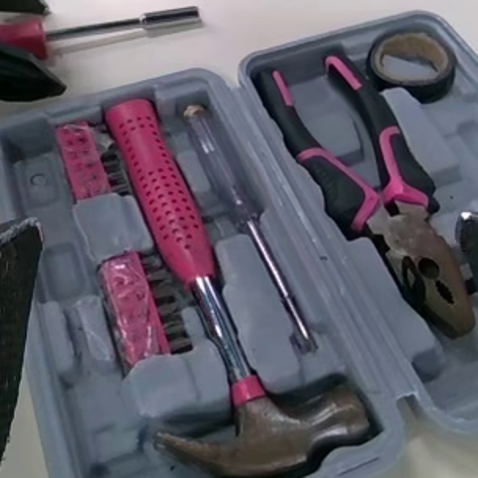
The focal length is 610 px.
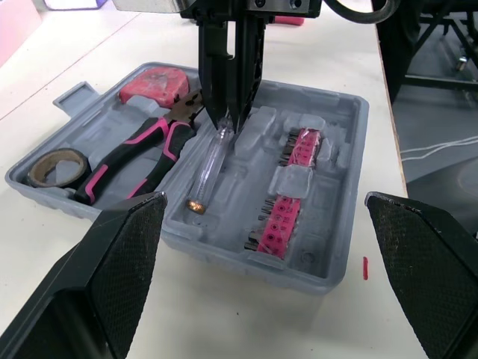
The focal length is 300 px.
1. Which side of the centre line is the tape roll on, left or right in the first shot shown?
right
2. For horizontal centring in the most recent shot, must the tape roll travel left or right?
right
